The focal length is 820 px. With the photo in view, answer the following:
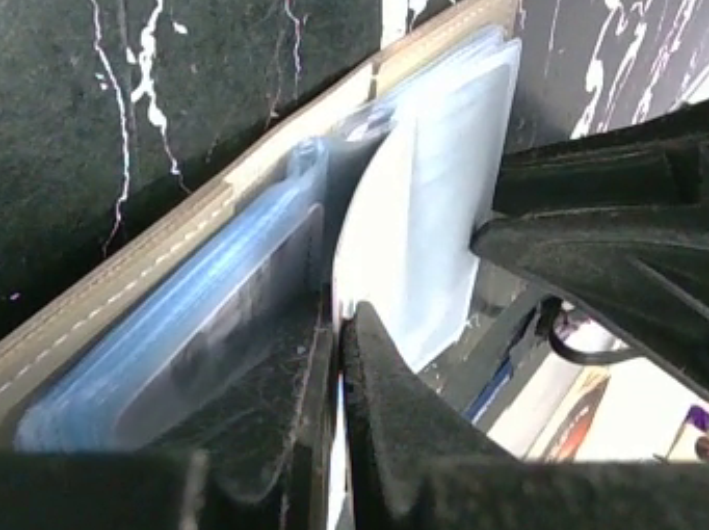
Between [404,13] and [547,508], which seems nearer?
[547,508]

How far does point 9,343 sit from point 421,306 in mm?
122

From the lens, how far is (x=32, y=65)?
8.8cm

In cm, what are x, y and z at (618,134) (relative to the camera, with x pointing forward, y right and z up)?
(20.4, 6.6, 3.3)

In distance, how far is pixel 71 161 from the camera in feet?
0.329

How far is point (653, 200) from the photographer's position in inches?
8.05

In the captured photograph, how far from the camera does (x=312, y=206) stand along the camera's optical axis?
0.144m

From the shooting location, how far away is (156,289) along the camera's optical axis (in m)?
0.120

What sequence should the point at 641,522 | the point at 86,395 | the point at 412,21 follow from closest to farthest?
1. the point at 641,522
2. the point at 86,395
3. the point at 412,21

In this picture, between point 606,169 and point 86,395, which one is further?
point 606,169

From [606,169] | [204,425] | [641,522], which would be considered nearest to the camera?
[641,522]

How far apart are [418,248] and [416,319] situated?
2.6cm

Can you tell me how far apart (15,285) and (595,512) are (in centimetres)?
8.7

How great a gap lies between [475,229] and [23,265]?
125 mm

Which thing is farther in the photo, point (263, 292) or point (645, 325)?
point (645, 325)

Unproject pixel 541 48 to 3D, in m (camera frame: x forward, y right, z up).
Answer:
(0.232, 0.054, 0.062)

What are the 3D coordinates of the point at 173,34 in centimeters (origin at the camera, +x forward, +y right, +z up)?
(10.4, -2.4, 3.0)

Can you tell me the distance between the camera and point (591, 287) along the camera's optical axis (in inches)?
8.30

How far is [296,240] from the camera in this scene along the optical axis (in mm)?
143

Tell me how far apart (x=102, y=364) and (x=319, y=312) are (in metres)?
0.038

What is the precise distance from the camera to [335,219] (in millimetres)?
154

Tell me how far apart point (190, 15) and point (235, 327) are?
53mm

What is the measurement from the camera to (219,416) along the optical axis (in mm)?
92
